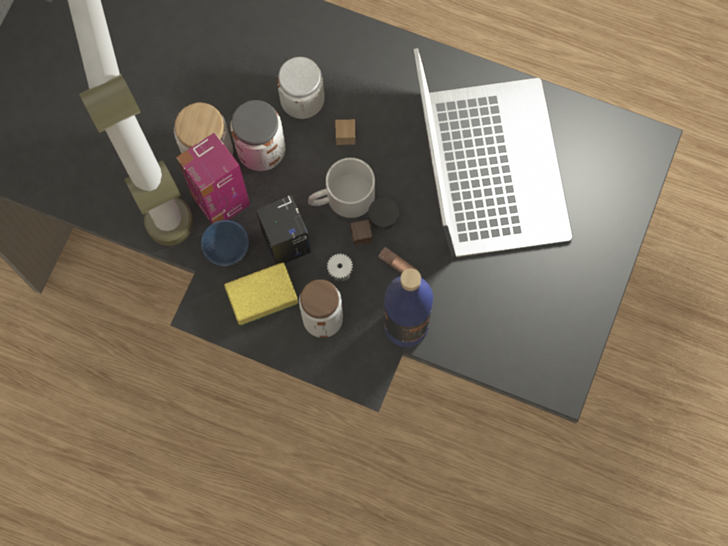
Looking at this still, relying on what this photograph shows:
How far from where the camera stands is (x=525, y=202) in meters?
2.291

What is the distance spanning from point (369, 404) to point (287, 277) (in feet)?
0.843

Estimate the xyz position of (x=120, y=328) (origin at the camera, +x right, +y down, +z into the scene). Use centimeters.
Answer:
(-58.2, 13.3, 312.0)

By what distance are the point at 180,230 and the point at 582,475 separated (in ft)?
4.067

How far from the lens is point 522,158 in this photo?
2.314 m

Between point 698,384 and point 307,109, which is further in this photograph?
point 698,384

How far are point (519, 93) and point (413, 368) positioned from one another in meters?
0.934

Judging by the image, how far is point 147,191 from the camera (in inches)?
82.04

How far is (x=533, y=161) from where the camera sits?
231.2 cm

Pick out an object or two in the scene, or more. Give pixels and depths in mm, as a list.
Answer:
- box [283,230]: 2163 mm

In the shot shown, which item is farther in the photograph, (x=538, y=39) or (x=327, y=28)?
(x=538, y=39)

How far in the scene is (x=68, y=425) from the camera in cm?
305.8

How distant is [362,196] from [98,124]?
1.802ft

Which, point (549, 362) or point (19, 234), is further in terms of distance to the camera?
point (19, 234)

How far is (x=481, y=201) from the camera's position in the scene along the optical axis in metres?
2.292

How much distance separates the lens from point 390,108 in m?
2.355

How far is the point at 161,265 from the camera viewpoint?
3162 mm

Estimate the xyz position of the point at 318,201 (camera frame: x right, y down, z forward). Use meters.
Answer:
(-0.080, -0.125, 2.280)
